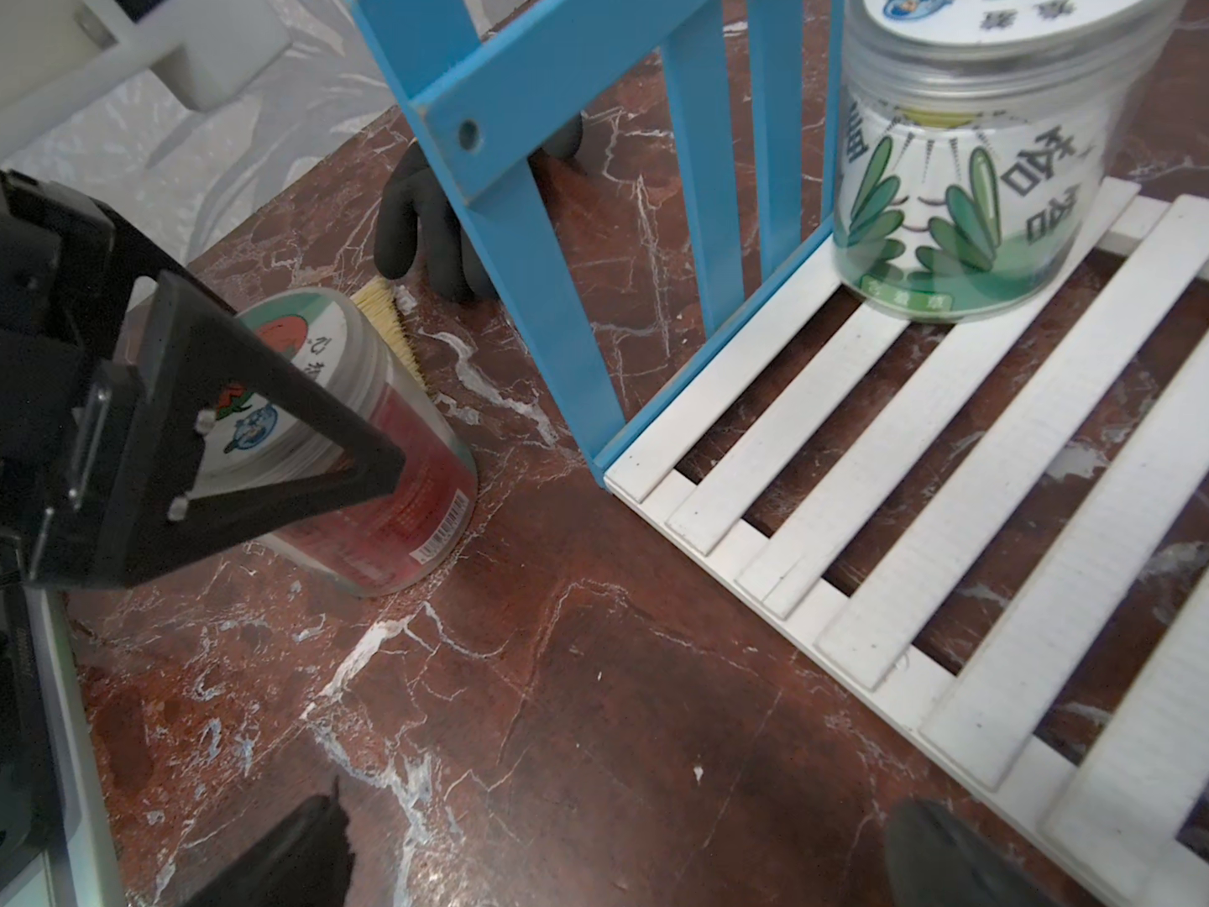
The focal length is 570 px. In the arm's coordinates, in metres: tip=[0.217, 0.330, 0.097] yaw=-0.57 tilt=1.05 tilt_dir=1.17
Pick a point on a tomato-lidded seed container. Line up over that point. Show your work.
Tomato-lidded seed container: pixel (991, 81)
Spot straight below the gripper: (706, 849)
Offset right in the image ≈ 0.102 m
Offset up in the image ≈ 0.154 m
Image right, in the arm's axes = (cos(yaw), sin(yaw)) = (cos(-0.57), sin(-0.57)) = (0.842, -0.540)
Image up, in the arm's axes = (-sin(yaw), cos(yaw)) = (0.540, 0.842)
Move = offset right · image right + offset up · image up = 0.102 · (0.842, -0.540) + 0.154 · (0.540, 0.842) = (0.169, 0.075) m
New position = tip + move = (0.217, 0.330) + (0.169, 0.075) = (0.386, 0.405) m
Length of the move = √(0.169² + 0.075²) = 0.185 m
Lined up already (within 0.02 m)? 0.185 ≥ 0.02, so no
